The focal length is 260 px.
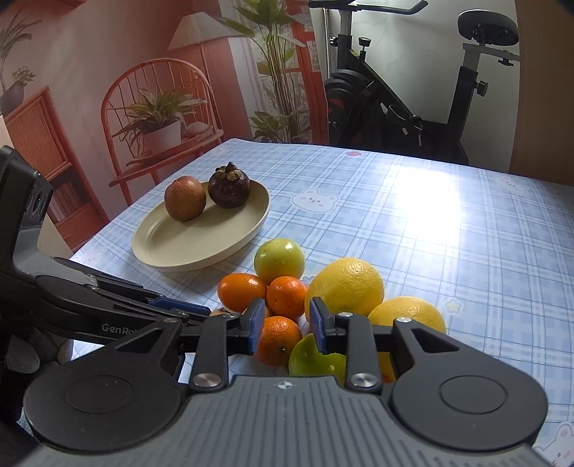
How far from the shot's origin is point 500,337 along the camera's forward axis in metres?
0.157

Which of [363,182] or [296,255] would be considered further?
[363,182]

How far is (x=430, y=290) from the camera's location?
0.707 ft

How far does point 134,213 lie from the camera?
448mm

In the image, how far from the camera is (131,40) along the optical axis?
1.923 ft

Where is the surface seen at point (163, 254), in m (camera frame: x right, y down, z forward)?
(-0.155, 0.023, 0.321)

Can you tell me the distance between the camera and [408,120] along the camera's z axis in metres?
0.725

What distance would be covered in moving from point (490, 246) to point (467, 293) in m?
0.079

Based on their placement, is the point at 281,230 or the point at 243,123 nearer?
the point at 281,230

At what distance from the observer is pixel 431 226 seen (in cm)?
27.8

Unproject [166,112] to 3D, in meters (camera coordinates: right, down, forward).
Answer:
(-0.402, -0.427, 0.789)

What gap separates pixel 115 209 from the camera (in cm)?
83.4

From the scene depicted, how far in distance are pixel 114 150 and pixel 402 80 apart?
1.299m

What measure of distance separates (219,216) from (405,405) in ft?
1.144

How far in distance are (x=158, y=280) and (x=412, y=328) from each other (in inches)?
11.47

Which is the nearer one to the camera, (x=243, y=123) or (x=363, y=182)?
(x=363, y=182)

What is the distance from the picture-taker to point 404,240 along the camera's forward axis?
271mm

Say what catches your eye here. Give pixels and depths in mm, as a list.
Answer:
- potted plant (158,122): 791 mm
- exercise bike (433,139): 844 mm
- green fruit (309,356): 156 mm
